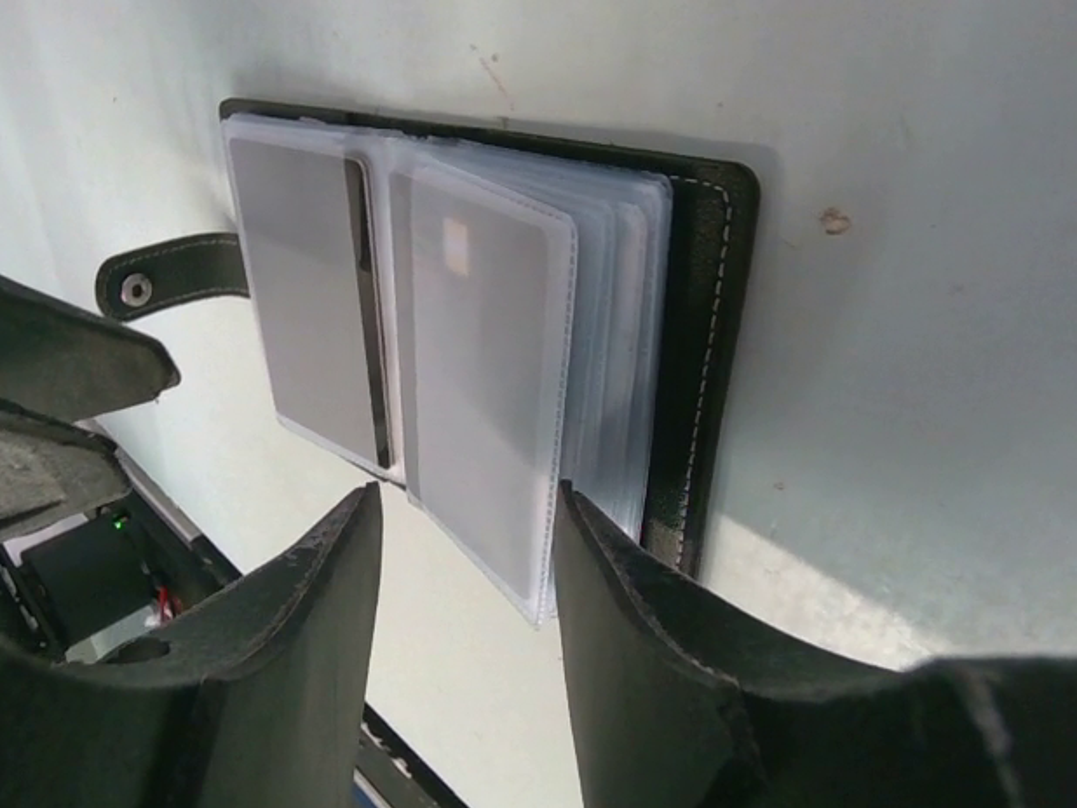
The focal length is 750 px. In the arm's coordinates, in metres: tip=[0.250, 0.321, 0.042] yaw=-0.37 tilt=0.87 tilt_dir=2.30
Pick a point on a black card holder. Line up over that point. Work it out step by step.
Black card holder: at (715, 187)
Where the gripper would land: (514, 475)
Gap right in the image ≈ 0.028 m
Gap up in the image ≈ 0.062 m
Image right, in the arm's axes = (cos(yaw), sin(yaw)) = (cos(-0.37), sin(-0.37)) = (0.932, -0.362)
Image up, in the arm's axes = (-sin(yaw), cos(yaw)) = (0.362, 0.932)
Move = gap right · image right + gap up · image up = 0.028 · (0.932, -0.362) + 0.062 · (0.362, 0.932) = (0.049, 0.048) m
Target = tip + move = (0.250, 0.321) + (0.049, 0.048) = (0.299, 0.369) m
Length of the move = √(0.049² + 0.048²) = 0.069 m
Lined up before moving (within 0.02 m)? 0.069 ≥ 0.02, so no
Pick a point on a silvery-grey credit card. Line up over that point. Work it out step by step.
Silvery-grey credit card: at (300, 187)
Where the gripper would land: (514, 475)
Gap right in the image ≈ -0.080 m
Gap up in the image ≈ 0.045 m
Image right, in the arm's axes = (cos(yaw), sin(yaw)) = (cos(-0.37), sin(-0.37)) = (0.932, -0.362)
Image up, in the arm's axes = (-sin(yaw), cos(yaw)) = (0.362, 0.932)
Move = gap right · image right + gap up · image up = -0.080 · (0.932, -0.362) + 0.045 · (0.362, 0.932) = (-0.058, 0.071) m
Target = tip + move = (0.250, 0.321) + (-0.058, 0.071) = (0.192, 0.392) m
Length of the move = √((-0.058)² + 0.071²) = 0.092 m
Lined up before moving (within 0.02 m)? 0.092 ≥ 0.02, so no
